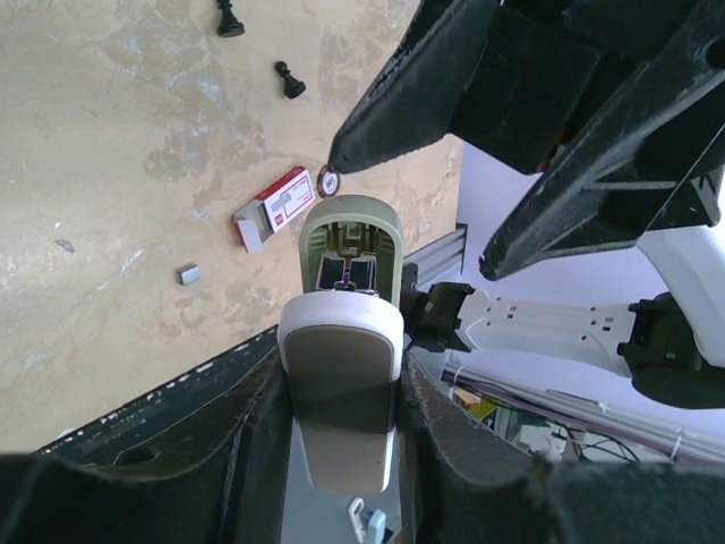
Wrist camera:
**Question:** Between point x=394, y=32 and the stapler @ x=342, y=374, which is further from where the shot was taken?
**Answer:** point x=394, y=32

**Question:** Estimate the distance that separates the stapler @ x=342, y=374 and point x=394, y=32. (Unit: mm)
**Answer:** 582 millimeters

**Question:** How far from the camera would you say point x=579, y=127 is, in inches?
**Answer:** 7.0 inches

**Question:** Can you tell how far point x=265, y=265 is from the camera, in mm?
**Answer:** 500 millimeters

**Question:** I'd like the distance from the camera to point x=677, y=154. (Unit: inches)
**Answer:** 5.9 inches

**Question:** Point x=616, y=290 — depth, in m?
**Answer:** 0.799 meters

